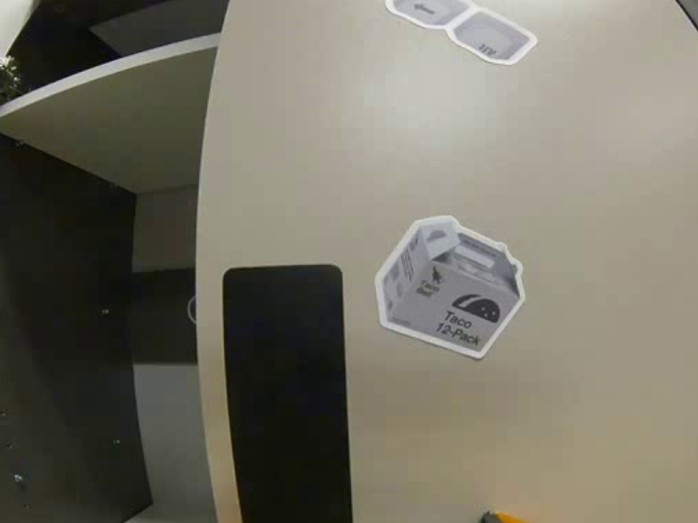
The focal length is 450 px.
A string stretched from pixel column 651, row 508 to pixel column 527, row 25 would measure 0.225 m.
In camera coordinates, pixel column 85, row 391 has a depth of 0.354 m.
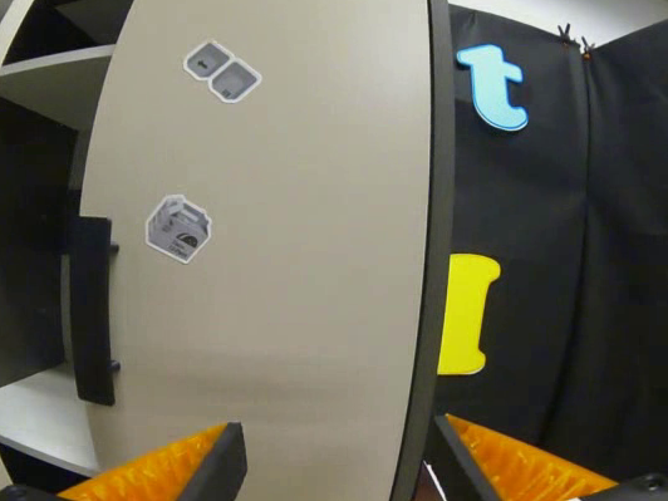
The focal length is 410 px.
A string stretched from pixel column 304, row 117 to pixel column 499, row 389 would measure 0.866 m.
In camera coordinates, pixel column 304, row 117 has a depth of 0.245 m.
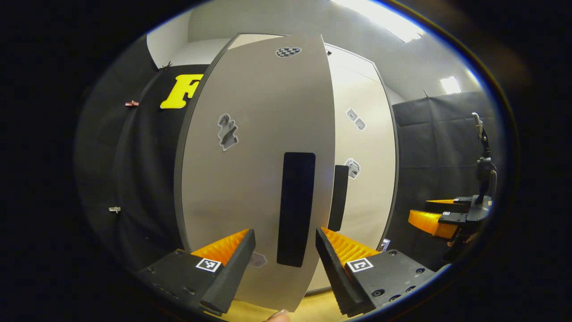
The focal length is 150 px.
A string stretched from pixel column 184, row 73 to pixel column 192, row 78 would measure 0.106 m.
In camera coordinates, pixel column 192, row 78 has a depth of 0.630 m.
